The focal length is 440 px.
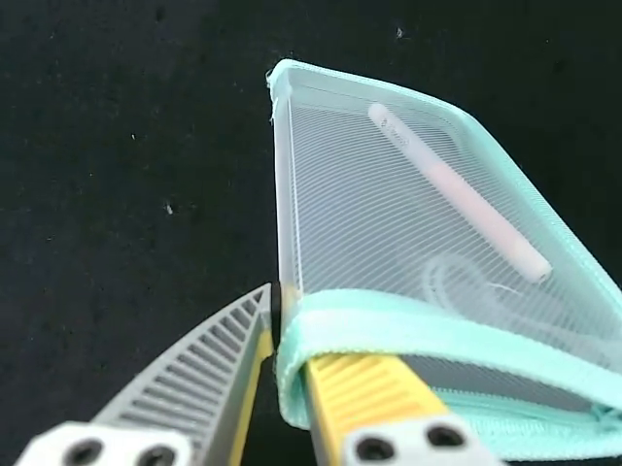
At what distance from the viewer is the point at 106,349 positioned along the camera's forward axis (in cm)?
25.4

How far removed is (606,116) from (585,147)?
2.7 centimetres

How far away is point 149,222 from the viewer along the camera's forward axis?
0.257 metres

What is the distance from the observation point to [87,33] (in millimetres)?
251

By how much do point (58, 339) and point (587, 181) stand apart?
0.347 metres

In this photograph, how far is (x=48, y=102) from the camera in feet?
0.816

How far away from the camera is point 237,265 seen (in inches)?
10.44

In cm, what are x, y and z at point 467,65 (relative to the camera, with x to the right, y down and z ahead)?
(10.7, -10.4, 28.5)

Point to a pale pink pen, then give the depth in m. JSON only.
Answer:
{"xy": [457, 189], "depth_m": 0.215}

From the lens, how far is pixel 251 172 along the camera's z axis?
26.6 centimetres

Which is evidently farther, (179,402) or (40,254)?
(40,254)

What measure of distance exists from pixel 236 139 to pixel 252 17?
7.3 cm

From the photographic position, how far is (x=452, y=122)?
25.2 cm

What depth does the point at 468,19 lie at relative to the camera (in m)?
0.285

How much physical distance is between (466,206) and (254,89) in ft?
0.459

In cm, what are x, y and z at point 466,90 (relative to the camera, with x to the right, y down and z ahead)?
(10.6, -8.7, 28.5)

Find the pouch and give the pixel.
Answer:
(390, 223)

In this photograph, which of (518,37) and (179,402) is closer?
(179,402)

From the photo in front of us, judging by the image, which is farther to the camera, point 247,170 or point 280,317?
point 247,170
